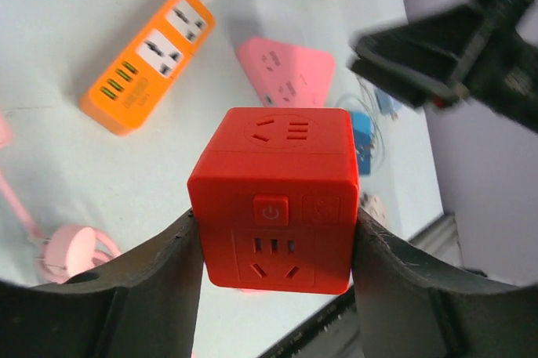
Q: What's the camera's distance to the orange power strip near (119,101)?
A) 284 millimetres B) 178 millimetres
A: A) 284 millimetres
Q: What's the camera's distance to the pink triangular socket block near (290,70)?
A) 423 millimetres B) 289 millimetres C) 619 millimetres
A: A) 423 millimetres
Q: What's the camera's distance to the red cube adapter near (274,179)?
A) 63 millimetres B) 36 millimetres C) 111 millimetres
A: C) 111 millimetres
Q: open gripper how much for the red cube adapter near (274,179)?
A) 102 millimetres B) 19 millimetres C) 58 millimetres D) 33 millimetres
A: C) 58 millimetres
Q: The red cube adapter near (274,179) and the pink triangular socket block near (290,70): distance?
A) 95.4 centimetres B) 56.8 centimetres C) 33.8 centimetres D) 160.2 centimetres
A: C) 33.8 centimetres
